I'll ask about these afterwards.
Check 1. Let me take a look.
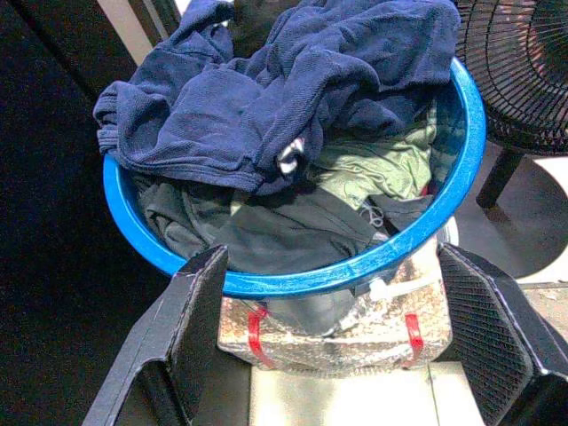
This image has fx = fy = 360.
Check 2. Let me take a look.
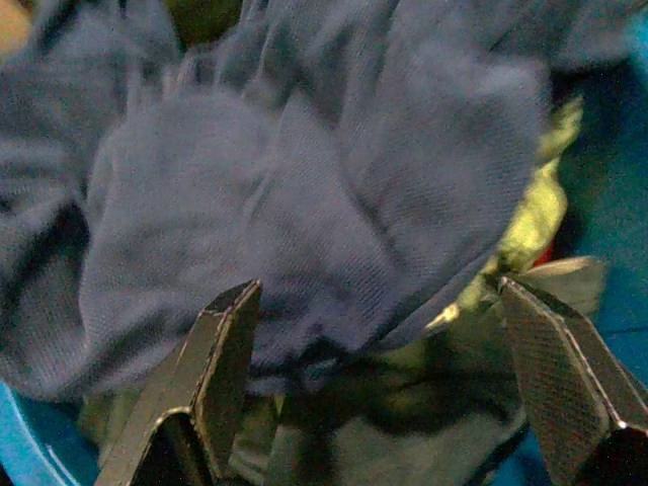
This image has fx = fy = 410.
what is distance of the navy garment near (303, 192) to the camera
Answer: The depth is 0.135 metres.
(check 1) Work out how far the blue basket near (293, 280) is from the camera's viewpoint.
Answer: 0.226 metres.
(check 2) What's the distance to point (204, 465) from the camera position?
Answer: About 0.071 metres.
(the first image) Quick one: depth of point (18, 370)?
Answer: Estimated at 0.240 metres.
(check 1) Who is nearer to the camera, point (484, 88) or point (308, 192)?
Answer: Point (308, 192), it seems.
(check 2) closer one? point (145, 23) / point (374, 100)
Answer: It's point (374, 100).
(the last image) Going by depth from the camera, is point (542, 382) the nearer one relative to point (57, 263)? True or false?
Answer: true
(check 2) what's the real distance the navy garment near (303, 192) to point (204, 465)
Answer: It comes to 0.086 metres.
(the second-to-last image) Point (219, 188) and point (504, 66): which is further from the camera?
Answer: I'd go with point (504, 66).
